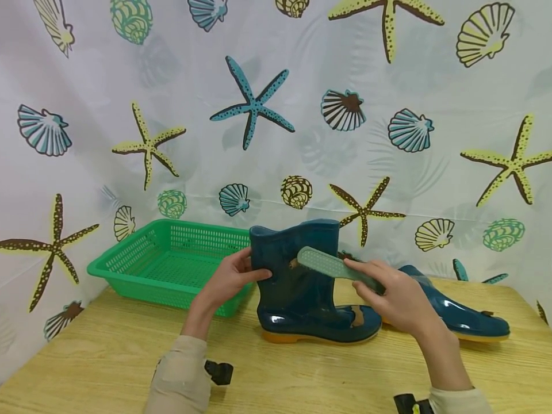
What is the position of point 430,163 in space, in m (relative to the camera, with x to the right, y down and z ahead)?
(0.346, -0.107, 0.636)

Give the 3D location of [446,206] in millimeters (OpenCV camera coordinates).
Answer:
(408, -1, 678)

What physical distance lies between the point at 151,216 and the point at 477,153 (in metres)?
0.812

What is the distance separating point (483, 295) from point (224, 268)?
0.646 meters

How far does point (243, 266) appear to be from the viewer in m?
0.517

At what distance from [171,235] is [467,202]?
2.489ft

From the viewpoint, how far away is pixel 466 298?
2.251 feet

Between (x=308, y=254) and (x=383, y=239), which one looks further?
(x=383, y=239)

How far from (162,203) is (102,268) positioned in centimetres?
23.9

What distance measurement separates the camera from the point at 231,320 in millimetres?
604

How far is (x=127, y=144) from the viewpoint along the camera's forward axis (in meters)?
0.647

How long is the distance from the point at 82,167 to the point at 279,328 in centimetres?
51.8

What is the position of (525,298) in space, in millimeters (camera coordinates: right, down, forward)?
(601, 245, 679)

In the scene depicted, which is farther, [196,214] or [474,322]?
[196,214]

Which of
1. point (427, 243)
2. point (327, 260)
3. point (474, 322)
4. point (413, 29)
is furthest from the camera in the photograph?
point (427, 243)

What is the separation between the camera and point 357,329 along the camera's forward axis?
544 mm

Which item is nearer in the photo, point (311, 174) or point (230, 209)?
point (311, 174)

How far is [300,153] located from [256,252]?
0.999 feet

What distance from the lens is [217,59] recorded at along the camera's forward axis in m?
0.618

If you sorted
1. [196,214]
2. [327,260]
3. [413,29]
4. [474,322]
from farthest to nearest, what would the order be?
[196,214]
[474,322]
[413,29]
[327,260]

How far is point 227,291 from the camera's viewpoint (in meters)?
0.467

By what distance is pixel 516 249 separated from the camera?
685 millimetres

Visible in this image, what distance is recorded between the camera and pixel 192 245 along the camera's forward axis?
32.38 inches
